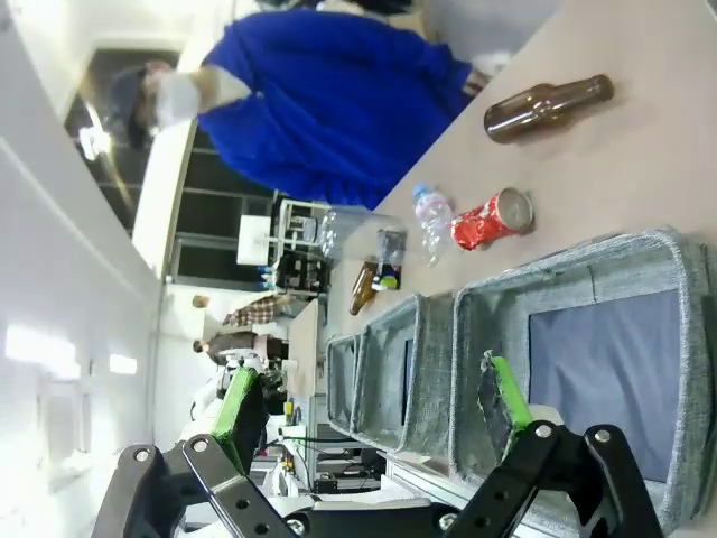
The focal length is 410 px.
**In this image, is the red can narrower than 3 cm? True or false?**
false

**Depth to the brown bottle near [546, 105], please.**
Relative to the camera, the brown bottle near [546, 105] sits at a depth of 37.6 cm.

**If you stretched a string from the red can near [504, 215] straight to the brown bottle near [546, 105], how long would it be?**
The brown bottle near [546, 105] lies at a distance from the red can near [504, 215] of about 13.7 cm.

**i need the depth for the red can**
The depth of the red can is 45.3 cm.

